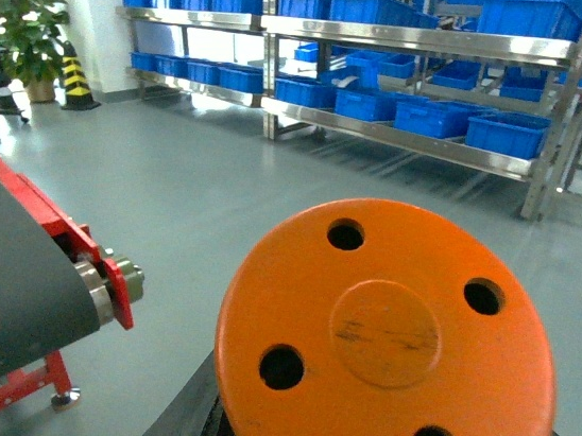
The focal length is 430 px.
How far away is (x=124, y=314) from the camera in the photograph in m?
0.510

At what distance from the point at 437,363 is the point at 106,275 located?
20.40 inches

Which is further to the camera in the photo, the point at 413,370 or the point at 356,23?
the point at 356,23

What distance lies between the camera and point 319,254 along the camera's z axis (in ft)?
0.252

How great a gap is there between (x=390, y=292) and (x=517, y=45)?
236.2 cm

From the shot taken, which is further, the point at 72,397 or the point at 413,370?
the point at 72,397

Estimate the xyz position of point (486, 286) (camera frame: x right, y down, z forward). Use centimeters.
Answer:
(3.6, 1.3, 7.7)

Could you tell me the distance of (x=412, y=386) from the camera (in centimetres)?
7.4

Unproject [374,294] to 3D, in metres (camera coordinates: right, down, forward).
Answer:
(0.015, 0.014, 0.077)

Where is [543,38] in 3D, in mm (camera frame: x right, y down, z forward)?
(1137, -809, 1969)

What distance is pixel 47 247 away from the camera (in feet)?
1.751

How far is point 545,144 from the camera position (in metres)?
2.212

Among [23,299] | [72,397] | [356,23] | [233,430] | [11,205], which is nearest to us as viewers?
[233,430]

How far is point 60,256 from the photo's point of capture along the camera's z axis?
0.520 m

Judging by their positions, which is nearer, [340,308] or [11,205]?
[340,308]

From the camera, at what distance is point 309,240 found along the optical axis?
0.077 metres

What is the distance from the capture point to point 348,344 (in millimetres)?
76

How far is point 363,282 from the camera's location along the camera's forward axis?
0.254 ft

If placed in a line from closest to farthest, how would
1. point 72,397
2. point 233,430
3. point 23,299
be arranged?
1. point 233,430
2. point 23,299
3. point 72,397

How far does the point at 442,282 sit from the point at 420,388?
19mm

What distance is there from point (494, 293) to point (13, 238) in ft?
2.020

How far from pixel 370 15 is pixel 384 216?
2710 mm
